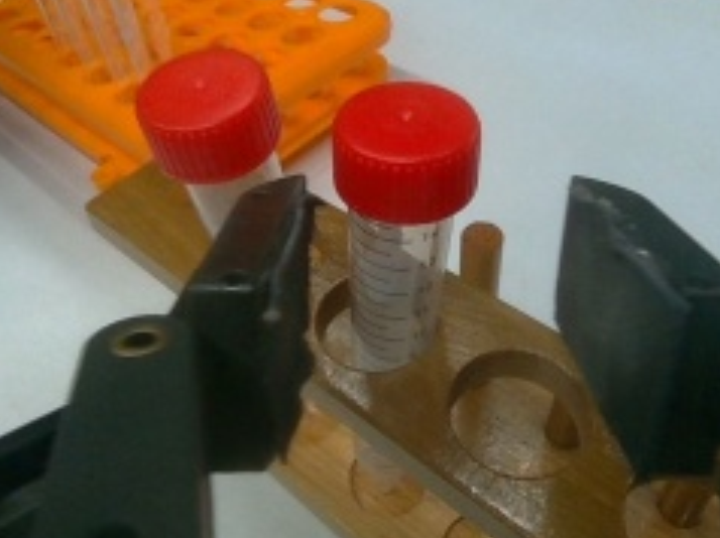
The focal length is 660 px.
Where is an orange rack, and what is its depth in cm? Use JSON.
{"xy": [246, 7], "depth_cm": 30.3}
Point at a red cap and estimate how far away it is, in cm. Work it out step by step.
Pixel: (406, 128)
Opposite edges: (334, 152), (479, 152)
Span in the image = 479 − 334 = 145 px
Real span ≈ 1.9 cm
Depth = focal length × real span / span in the image = 660 × 1.9 / 145 = 8.6 cm
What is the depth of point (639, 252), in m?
0.07
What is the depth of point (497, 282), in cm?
15.8
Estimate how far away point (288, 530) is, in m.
0.18
